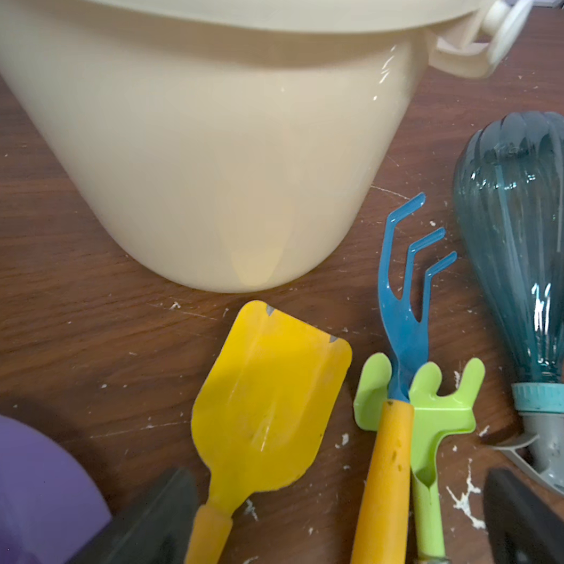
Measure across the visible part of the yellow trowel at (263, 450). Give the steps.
Physical size ≈ 6.4 cm
Edges: (192, 417), (305, 470)
Apparent size = √((305 - 192)² + (470 - 417)²) = 125 px
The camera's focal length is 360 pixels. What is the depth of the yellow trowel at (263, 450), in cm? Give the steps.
Depth = focal length × physical size / apparent size = 360 × 6.4 / 125 = 18.4 cm
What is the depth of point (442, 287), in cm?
26.2
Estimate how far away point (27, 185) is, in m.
0.236
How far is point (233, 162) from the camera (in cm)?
11.9
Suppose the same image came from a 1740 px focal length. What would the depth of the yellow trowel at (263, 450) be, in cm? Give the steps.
Depth = focal length × physical size / apparent size = 1740 × 6.4 / 125 = 89.1 cm
